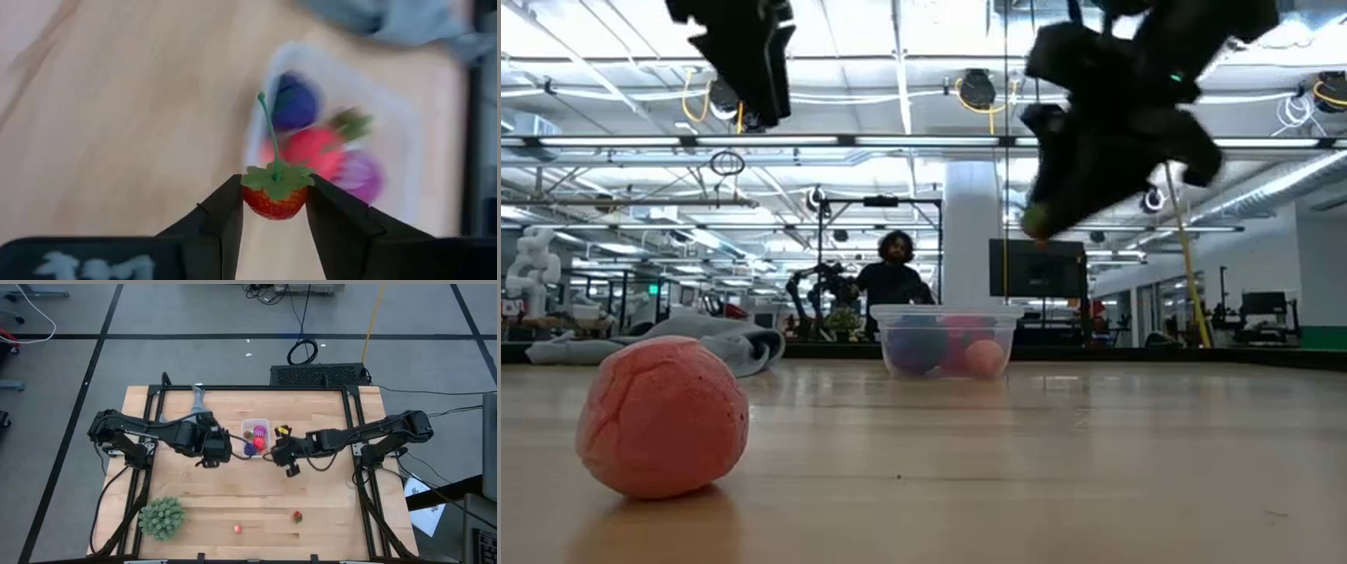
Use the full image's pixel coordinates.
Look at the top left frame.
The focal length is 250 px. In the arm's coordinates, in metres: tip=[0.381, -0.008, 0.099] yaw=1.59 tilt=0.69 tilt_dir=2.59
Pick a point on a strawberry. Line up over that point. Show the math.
Strawberry: pixel (274, 195)
Spot straight below the gripper: (273, 184)
Gap right in the image ≈ -0.009 m
Gap up in the image ≈ -0.005 m
Image right, in the arm's axes = (cos(yaw), sin(yaw)) = (cos(1.59), sin(1.59)) = (-0.019, 1.000)
Image up, in the arm's axes = (-sin(yaw), cos(yaw)) = (-1.000, -0.019)
Move = gap right · image right + gap up · image up = -0.009 · (-0.019, 1.000) + (-0.005) · (-1.000, -0.019) = (0.005, -0.009) m
New position = tip + move = (0.381, -0.008) + (0.005, -0.009) = (0.386, -0.017) m
Distance to move = √(0.005² + (-0.009)²) = 0.010 m
Lined up before moving (within 0.02 m)? 0.010 < 0.02, so yes
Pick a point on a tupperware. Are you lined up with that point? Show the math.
Tupperware: pixel (404, 167)
Spot straight below the gripper: (273, 184)
Gap right in the image ≈ 0.249 m
Gap up in the image ≈ 0.029 m
Image right, in the arm's axes = (cos(yaw), sin(yaw)) = (cos(1.59), sin(1.59)) = (-0.019, 1.000)
Image up, in the arm's axes = (-sin(yaw), cos(yaw)) = (-1.000, -0.019)
Move = gap right · image right + gap up · image up = 0.249 · (-0.019, 1.000) + 0.029 · (-1.000, -0.019) = (-0.034, 0.248) m
New position = tip + move = (0.381, -0.008) + (-0.034, 0.248) = (0.347, 0.240) m
Distance to move = √((-0.034)² + 0.248²) = 0.250 m
Lined up (within 0.02 m)? 0.250 ≥ 0.02, so no
